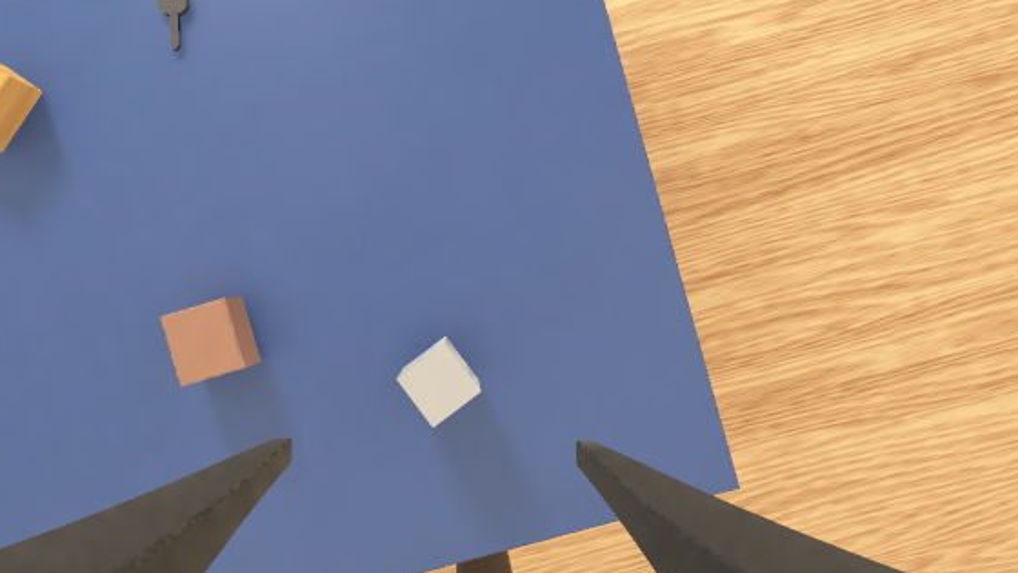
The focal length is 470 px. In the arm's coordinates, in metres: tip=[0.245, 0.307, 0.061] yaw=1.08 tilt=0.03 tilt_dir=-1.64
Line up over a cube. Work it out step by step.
Cube: pixel (439, 382)
Going straight down, the gripper lands at: (441, 381)
Gap right in the picture: about -0.002 m
Gap up in the picture: about -0.001 m
Picture right, in the arm's axes = (cos(yaw), sin(yaw)) = (cos(1.08), sin(1.08)) = (0.471, 0.882)
Picture up, in the arm's axes = (-sin(yaw), cos(yaw)) = (-0.882, 0.471)
Move = gap right * picture right + gap up * picture up = -0.002 * (0.471, 0.882) + (-0.001) * (-0.882, 0.471) = (0.000, -0.002) m
Target = tip + move = (0.245, 0.307) + (0.000, -0.002) = (0.245, 0.305) m
Length of the move = sqrt(0.000^2 + (-0.002)^2) = 0.002 m
Lined up before the move (within 0.02 m)? 0.002 < 0.02, so yes
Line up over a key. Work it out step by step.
Key: pixel (173, 10)
Going straight down, the gripper lands at: (441, 381)
Gap right in the picture: about -0.183 m
Gap up in the picture: about 0.236 m
Picture right, in the arm's axes = (cos(yaw), sin(yaw)) = (cos(1.08), sin(1.08)) = (0.471, 0.882)
Picture up, in the arm's axes = (-sin(yaw), cos(yaw)) = (-0.882, 0.471)
Move = gap right * picture right + gap up * picture up = -0.183 * (0.471, 0.882) + 0.236 * (-0.882, 0.471) = (-0.294, -0.050) m
Target = tip + move = (0.245, 0.307) + (-0.294, -0.050) = (-0.049, 0.257) m
Length of the move = sqrt((-0.294)^2 + (-0.050)^2) = 0.298 m
Lined up before the move (within 0.02 m)? 0.298 >= 0.02, so no
